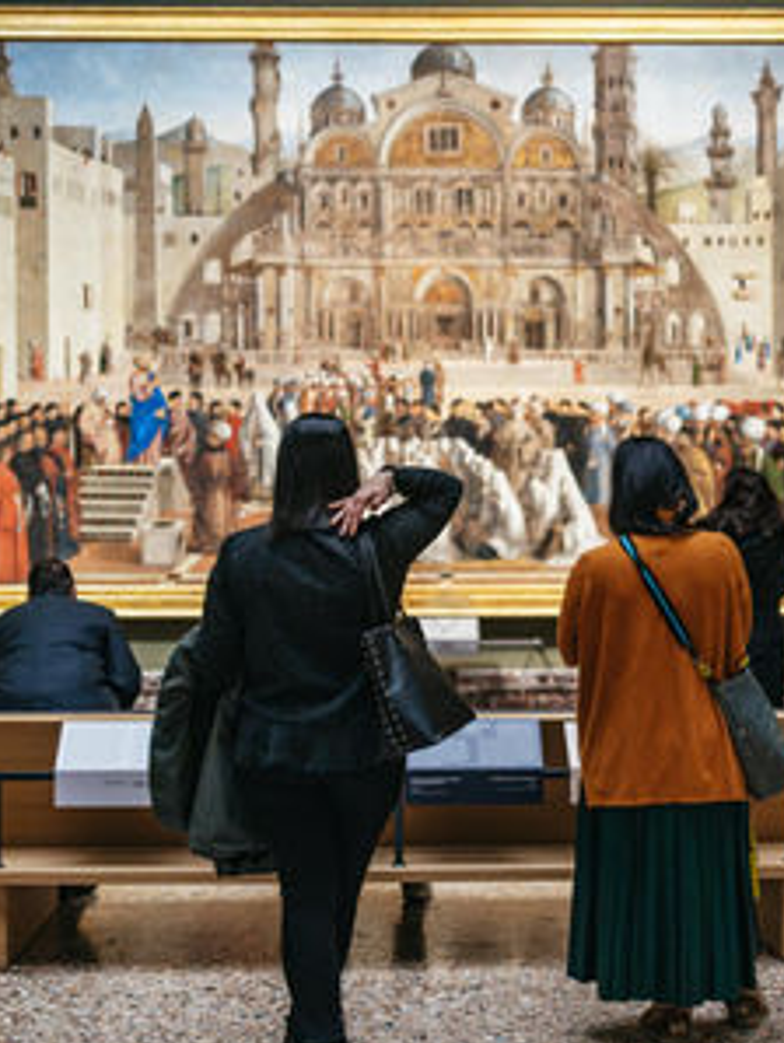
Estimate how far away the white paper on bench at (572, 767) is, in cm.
622.1
